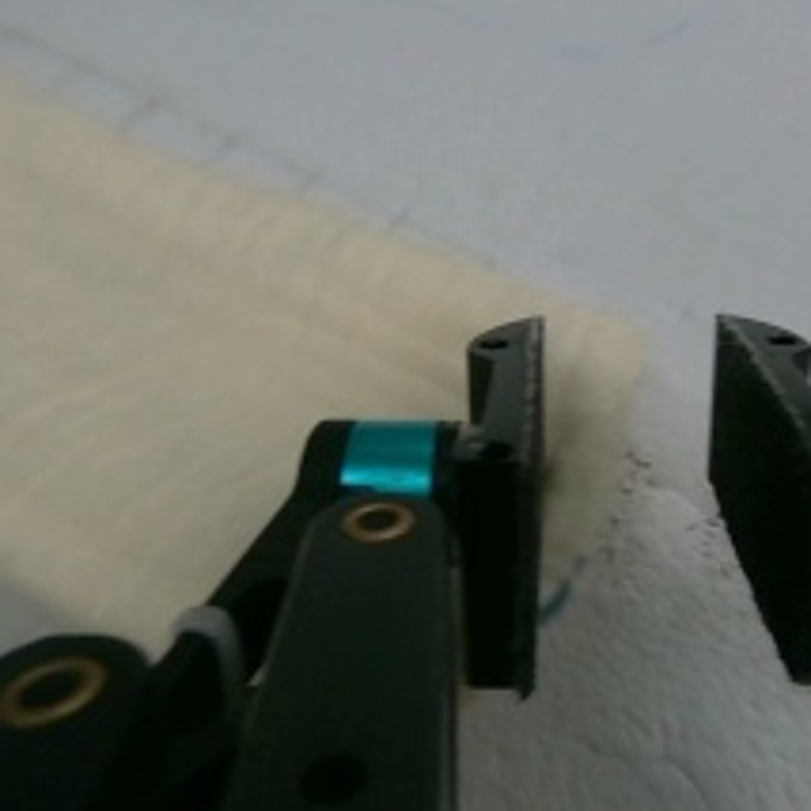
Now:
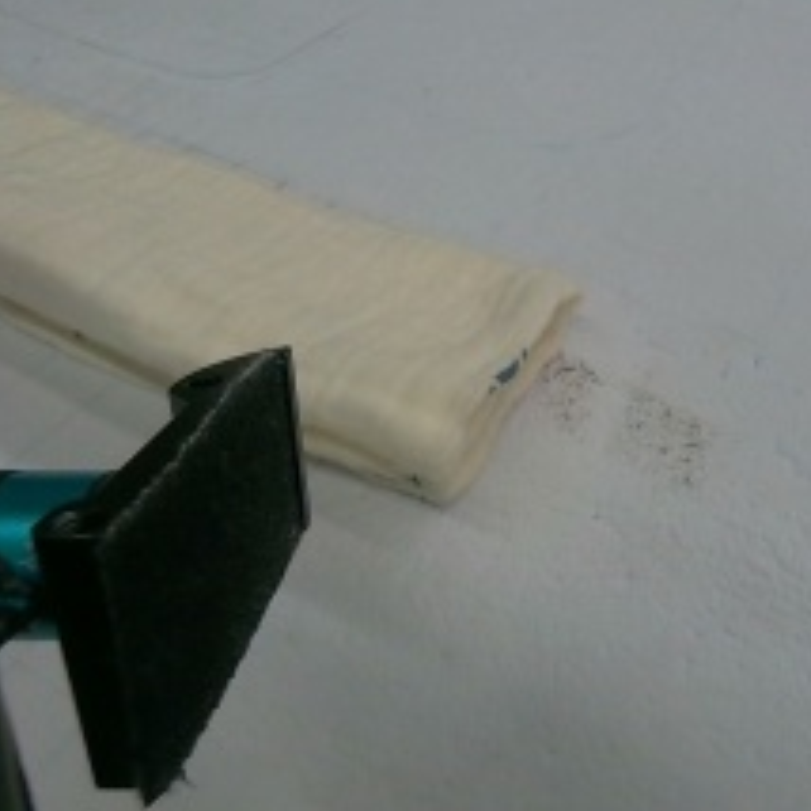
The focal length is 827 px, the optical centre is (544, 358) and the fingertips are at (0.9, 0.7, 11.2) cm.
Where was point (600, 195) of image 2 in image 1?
[649, 137]
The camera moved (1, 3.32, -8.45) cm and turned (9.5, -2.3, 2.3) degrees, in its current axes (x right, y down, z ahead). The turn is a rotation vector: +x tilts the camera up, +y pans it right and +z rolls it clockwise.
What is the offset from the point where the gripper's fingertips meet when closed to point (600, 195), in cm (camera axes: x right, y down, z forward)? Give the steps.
In image 1: (649, 137)
Lens distortion: small
With the camera's turn undone = (649, 137) rotated by (-9.5, 2.3, -2.3) degrees = (673, 274)
Parallax in y = 274 - 195 = 79 px
Pixels from centre = 274 - 358 = -84 px
Depth = (focal length * move down - pixels from centre * move ahead) / parallax = (827 * 3.32 - (-84) * (-8.45)) / 79 = (2745.64 - 709.8) / 79 = 2035.84 / 79 = 25.8 cm
Right of the camera = (x - centre x) * depth / focal length = (600 - 544) * 25.8 / 827 = 1.7 cm
Down from the camera = (y - centre y) * depth / focal length = (195 - 358) * 25.8 / 827 = -5.1 cm
From the fingertips = (right, down, depth) - fingertips = (1.7, -5.1, 25.8) - (0.9, 0.7, 11.2) = (0.8, -5.8, 14.6) cm
Would the fingertips close on that exact spot? no
